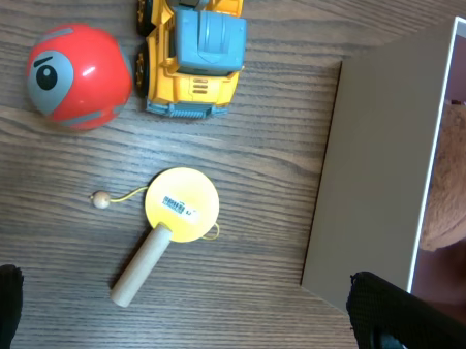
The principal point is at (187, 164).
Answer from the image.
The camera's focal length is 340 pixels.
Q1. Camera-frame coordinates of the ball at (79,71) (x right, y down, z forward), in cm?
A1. (-5.5, -4.6, 16.8)

